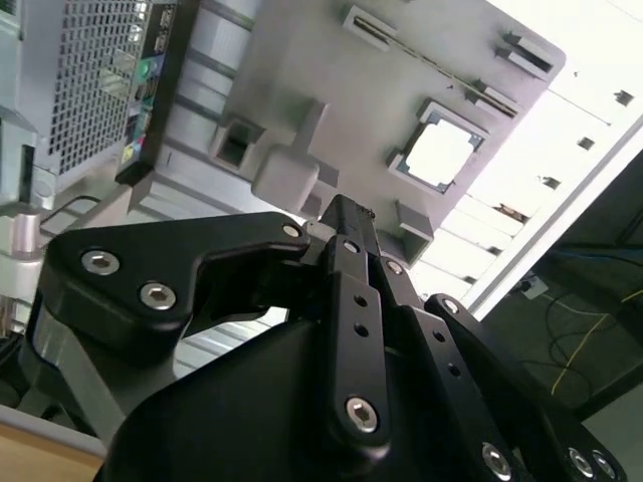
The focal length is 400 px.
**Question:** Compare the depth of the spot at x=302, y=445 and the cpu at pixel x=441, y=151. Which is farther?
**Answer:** cpu at pixel x=441, y=151

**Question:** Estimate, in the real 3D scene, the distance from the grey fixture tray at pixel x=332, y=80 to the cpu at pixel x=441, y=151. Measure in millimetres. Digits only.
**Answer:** 103

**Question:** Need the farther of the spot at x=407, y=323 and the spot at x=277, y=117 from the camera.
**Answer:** spot at x=277, y=117

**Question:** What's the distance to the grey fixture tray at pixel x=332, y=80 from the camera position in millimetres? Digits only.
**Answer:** 313

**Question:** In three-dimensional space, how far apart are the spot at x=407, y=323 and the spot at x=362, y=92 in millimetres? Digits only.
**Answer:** 255

